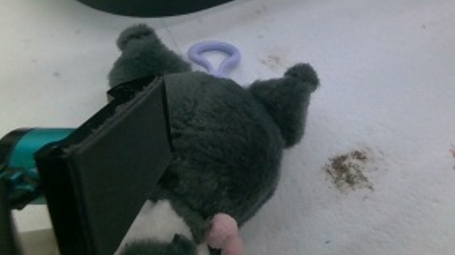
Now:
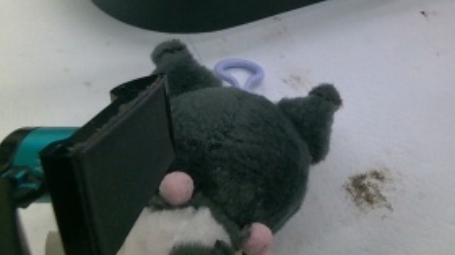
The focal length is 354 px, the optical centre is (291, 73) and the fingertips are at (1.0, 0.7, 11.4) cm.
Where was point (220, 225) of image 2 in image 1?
[180, 218]
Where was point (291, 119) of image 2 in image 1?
[263, 102]
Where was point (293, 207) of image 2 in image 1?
[264, 193]
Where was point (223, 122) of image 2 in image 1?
[183, 110]
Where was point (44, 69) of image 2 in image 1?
[11, 60]
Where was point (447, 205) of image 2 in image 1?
[431, 183]
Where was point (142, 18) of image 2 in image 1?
[112, 3]
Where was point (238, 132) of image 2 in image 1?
[199, 119]
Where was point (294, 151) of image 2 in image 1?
[262, 137]
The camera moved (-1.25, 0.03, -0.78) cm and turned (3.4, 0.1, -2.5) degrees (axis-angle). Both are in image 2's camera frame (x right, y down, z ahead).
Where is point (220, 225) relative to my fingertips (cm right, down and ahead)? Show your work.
Match in image 1: (180, 218)
Lens distortion: small
Without the rotation = (180, 218) rotated by (-3.4, -0.1, 2.5) degrees = (170, 238)
Shift in x = 170 - 220 = -50 px
Pixels from centre = 170 - 291 = -121 px
Depth = (focal length * move right - pixels from centre * move ahead) / shift = (354 * (-1.25) - (-121) * (-0.78)) / (-50) = (-442.5 - 94.38) / (-50) = -536.88 / (-50) = 10.7 cm
Right of the camera = (x - centre x) * depth / focal length = (220 - 291) * 10.7 / 354 = -2.1 cm
Down from the camera = (y - centre y) * depth / focal length = (225 - 73) * 10.7 / 354 = 4.6 cm
From the fingertips = (right, down, depth) - fingertips = (-2.1, 4.6, 10.7) - (1.0, 0.7, 11.4) = (-3.1, 3.9, -0.7) cm
Would closing now pinch that exact spot? no
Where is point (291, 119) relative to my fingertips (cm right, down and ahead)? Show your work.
Match in image 1: (263, 102)
Lens distortion: small
Without the rotation = (263, 102) rotated by (-3.4, -0.1, 2.5) degrees = (260, 122)
Shift in x = 260 - 291 = -31 px
Pixels from centre = 260 - 291 = -31 px
Depth = (focal length * move right - pixels from centre * move ahead) / shift = (354 * (-1.25) - (-31) * (-0.78)) / (-31) = (-442.5 - 24.18) / (-31) = -466.68 / (-31) = 15.1 cm
Right of the camera = (x - centre x) * depth / focal length = (291 - 291) * 15.1 / 354 = 0.0 cm
Down from the camera = (y - centre y) * depth / focal length = (119 - 73) * 15.1 / 354 = 2.0 cm
From the fingertips = (right, down, depth) - fingertips = (0.0, 2.0, 15.1) - (1.0, 0.7, 11.4) = (-1.0, 1.3, 3.7) cm
Would closing now pinch that exact spot? no
